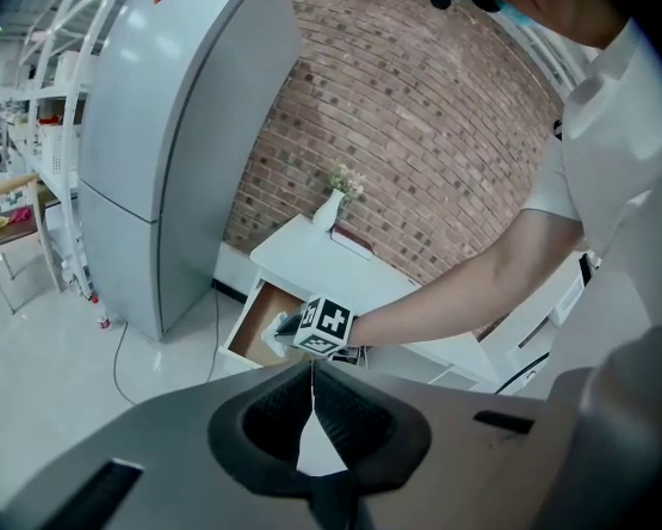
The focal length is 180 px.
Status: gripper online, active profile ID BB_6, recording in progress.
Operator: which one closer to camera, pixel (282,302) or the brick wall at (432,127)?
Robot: pixel (282,302)
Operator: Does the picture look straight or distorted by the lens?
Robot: Distorted, with wide-angle curving
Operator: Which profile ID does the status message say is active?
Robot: The active profile ID is BB_6.
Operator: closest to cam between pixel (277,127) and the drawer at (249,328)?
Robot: drawer at (249,328)
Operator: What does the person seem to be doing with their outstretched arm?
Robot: Reaching into an open drawer
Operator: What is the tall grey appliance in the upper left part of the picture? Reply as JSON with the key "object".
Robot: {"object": "refrigerator"}
